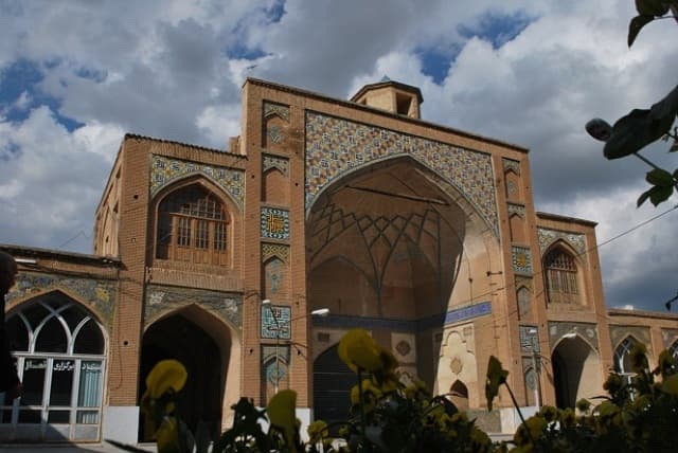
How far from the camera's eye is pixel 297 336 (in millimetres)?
12242

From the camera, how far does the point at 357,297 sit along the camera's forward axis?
57.3 feet

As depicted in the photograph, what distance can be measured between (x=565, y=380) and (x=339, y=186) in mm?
7996

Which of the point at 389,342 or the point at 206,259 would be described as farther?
the point at 389,342

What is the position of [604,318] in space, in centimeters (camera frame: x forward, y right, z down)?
(1670, 667, 230)

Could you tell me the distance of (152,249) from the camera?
38.3 ft

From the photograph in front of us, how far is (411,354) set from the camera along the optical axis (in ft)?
57.8

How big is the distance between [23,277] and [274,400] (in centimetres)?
1058

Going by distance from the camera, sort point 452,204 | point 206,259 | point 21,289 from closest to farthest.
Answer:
point 21,289
point 206,259
point 452,204

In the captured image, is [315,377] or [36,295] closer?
[36,295]

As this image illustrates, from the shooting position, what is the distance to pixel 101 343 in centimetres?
1089

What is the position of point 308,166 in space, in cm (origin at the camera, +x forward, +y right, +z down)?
(1355, -62, -122)

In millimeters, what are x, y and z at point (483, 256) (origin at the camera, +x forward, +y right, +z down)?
(15867, 3453, 721)

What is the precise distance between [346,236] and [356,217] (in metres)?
0.57

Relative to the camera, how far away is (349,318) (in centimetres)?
1697

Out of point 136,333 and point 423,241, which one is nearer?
point 136,333

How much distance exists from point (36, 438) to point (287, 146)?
6.86 meters

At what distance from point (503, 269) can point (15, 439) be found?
411 inches

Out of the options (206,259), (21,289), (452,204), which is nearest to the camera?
(21,289)

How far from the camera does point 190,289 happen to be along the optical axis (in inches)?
462

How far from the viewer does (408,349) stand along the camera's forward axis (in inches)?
691

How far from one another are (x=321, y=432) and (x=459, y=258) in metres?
15.8

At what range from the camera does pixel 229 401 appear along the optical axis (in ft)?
39.5
